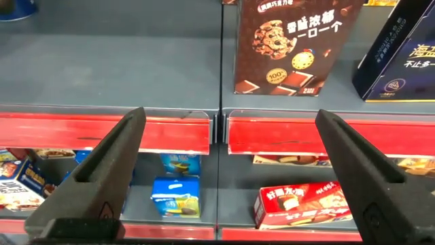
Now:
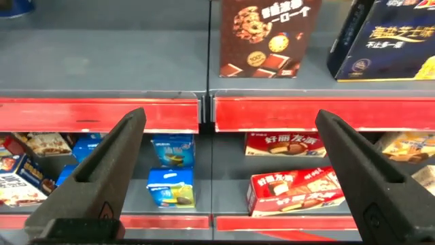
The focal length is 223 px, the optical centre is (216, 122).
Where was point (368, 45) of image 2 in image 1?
[406, 65]
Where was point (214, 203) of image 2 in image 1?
[220, 214]
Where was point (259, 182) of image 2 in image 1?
[268, 195]
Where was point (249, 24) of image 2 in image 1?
[271, 39]
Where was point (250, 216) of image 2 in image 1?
[257, 228]
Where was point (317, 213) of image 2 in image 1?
[328, 228]
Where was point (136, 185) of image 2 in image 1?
[140, 192]
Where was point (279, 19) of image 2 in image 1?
[306, 34]
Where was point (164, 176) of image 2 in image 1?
[169, 187]
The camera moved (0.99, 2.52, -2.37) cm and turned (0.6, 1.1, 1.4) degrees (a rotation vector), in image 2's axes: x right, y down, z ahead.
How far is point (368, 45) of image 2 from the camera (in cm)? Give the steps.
Match in image 1: (406, 65)
Lens distortion: small
Without the rotation = (406, 65) rotated by (-0.6, -1.1, -1.4) degrees = (397, 64)
Parallax in x = 397 - 368 = 29 px
Pixels from centre = 397 - 216 = 181 px
Depth = (focal length × move right - pixels from centre × move ahead) / parallax = (223 × 0.99 - 181 × (-2.37)) / 29 = (220.77 - (-428.97)) / 29 = 649.74 / 29 = 22.4 cm
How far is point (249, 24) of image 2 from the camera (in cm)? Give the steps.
Match in image 1: (271, 39)
Lens distortion: small
Without the rotation = (271, 39) rotated by (-0.6, -1.1, -1.4) degrees = (264, 41)
Parallax in y = 41 - 24 = 17 px
Pixels from centre = 41 - 122 = -81 px
Depth = (focal length × move down - pixels from centre × move ahead) / parallax = (223 × 2.52 - (-81) × (-2.37)) / 17 = (561.96 - 191.97) / 17 = 369.99 / 17 = 21.8 cm
